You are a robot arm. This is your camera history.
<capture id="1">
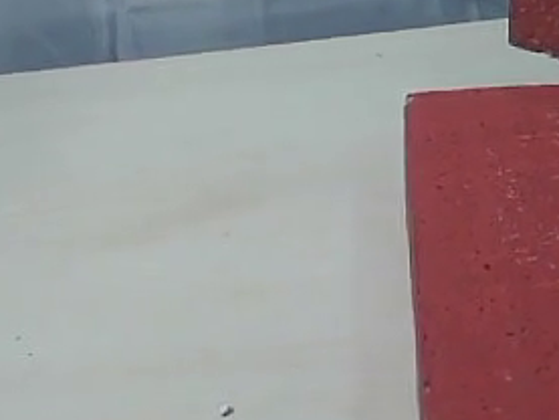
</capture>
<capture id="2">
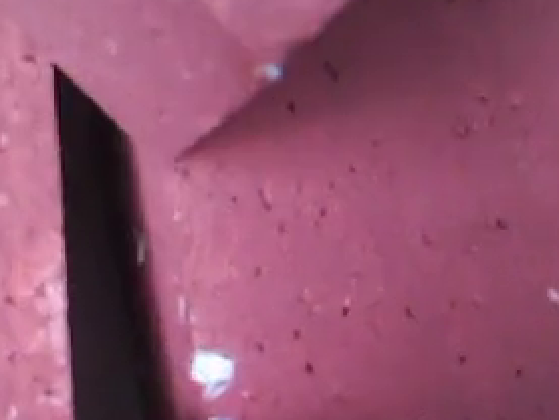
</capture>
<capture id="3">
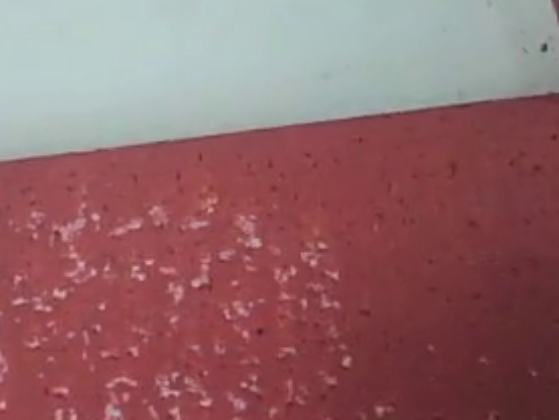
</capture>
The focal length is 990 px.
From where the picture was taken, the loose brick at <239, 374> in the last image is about 10 inches away.
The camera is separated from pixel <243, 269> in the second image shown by 5 inches.
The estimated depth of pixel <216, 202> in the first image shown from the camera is 20 inches.
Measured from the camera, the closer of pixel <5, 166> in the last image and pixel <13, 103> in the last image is pixel <5, 166> in the last image.
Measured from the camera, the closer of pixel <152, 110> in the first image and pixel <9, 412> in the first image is pixel <9, 412> in the first image.
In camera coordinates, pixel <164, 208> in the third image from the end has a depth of 20 inches.
